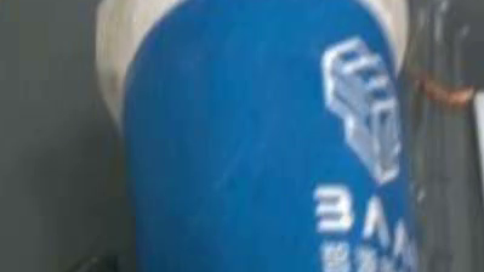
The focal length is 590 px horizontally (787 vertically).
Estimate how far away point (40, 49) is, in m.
0.246
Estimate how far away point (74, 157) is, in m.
0.215
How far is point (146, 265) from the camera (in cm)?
14.1
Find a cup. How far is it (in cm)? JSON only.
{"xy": [274, 259], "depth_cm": 11.8}
